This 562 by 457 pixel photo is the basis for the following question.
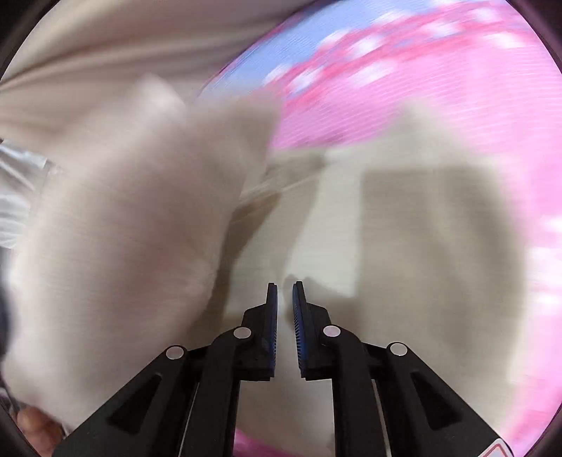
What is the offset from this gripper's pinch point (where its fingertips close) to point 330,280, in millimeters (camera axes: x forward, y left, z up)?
(17, -34, 6)

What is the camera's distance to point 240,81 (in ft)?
1.011

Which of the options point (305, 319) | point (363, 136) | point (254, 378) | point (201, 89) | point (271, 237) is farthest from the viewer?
point (201, 89)

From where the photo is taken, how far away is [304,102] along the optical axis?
0.195 metres

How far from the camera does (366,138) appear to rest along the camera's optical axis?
0.147m

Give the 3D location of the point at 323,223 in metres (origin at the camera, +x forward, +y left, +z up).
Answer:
(0.159, -0.032, 0.010)

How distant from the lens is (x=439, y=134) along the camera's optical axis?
0.107 meters

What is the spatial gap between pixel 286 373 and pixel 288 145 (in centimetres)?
20.4

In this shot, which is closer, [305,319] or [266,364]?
[266,364]

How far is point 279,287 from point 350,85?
19.5cm

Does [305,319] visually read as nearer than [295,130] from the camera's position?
Yes

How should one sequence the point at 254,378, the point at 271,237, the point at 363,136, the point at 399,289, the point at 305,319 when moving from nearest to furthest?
the point at 254,378
the point at 305,319
the point at 399,289
the point at 363,136
the point at 271,237

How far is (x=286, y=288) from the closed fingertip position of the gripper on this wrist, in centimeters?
3.8

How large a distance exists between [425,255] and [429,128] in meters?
0.090

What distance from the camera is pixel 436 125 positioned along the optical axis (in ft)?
0.355

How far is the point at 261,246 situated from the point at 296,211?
45 millimetres

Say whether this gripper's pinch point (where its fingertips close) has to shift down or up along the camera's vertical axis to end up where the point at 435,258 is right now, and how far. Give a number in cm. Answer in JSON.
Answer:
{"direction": "up", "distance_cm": 2.4}

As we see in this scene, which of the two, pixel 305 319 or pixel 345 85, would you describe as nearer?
pixel 305 319

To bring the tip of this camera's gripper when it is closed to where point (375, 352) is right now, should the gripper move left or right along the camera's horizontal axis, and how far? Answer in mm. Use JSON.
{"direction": "right", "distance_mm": 37}

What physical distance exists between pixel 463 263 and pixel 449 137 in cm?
8.4

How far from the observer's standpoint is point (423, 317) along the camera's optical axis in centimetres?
10.0

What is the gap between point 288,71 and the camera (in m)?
0.220

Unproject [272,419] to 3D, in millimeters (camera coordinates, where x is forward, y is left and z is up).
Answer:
(140, 7, -161)

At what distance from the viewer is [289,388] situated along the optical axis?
0.459ft

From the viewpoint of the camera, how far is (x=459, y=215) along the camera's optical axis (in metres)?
0.096

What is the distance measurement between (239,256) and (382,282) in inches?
5.34

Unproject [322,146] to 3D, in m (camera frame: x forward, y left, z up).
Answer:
(0.172, -0.036, 0.077)
